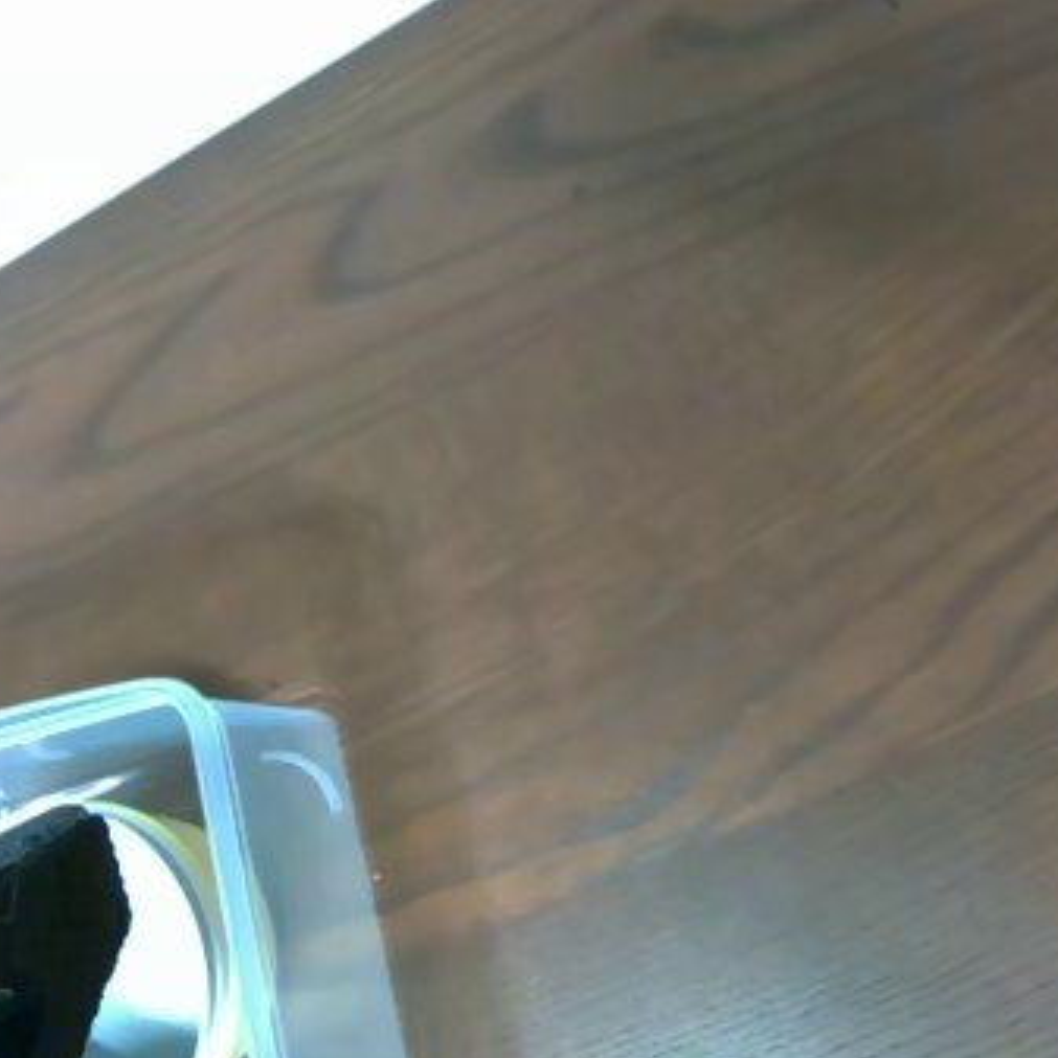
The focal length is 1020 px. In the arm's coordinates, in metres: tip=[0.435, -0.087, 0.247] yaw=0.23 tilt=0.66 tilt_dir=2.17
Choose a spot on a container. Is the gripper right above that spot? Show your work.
Container: at (208, 777)
Going straight down, the gripper lands at: (808, 775)
Gap right in the picture ≈ -0.158 m
Gap up in the picture ≈ 0.001 m
Picture right, in the arm's axes = (cos(yaw), sin(yaw)) = (cos(0.23), sin(0.23)) = (0.974, 0.228)
Picture up, in the arm's axes = (-sin(yaw), cos(yaw)) = (-0.228, 0.974)
Move = gap right · picture right + gap up · picture up = -0.158 · (0.974, 0.228) + 0.001 · (-0.228, 0.974) = (-0.154, -0.035) m
Target = tip + move = (0.435, -0.087) + (-0.154, -0.035) = (0.281, -0.122) m
Distance to move = √((-0.154)² + (-0.035)²) = 0.158 m
Lined up (within 0.02 m)? 0.158 ≥ 0.02, so no
